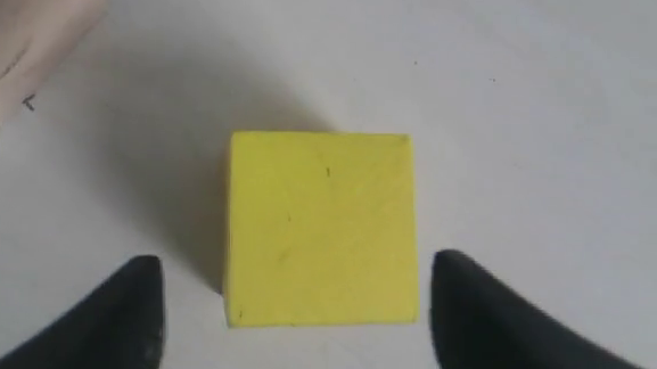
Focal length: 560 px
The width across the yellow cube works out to 5.9 cm.
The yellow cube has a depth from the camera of 17.4 cm.
